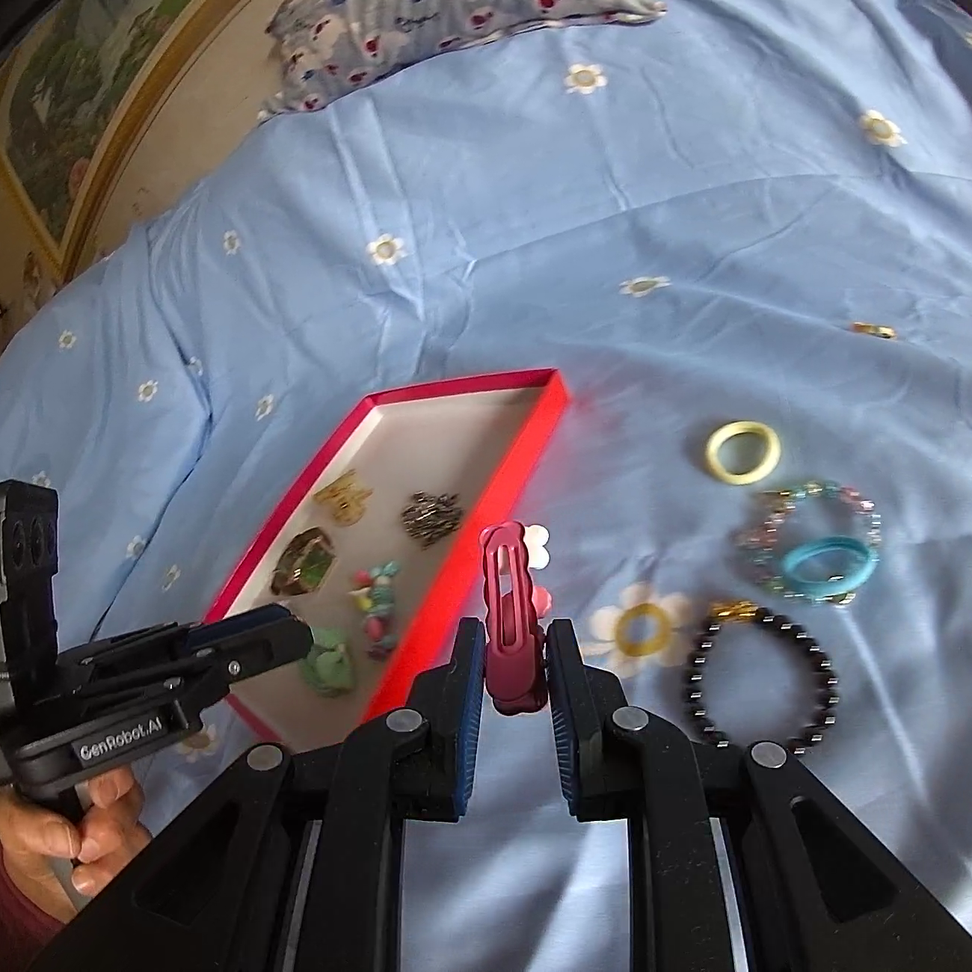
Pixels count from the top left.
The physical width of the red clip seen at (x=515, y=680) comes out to 1.4 centimetres.
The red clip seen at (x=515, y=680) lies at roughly 10.6 centimetres from the camera.
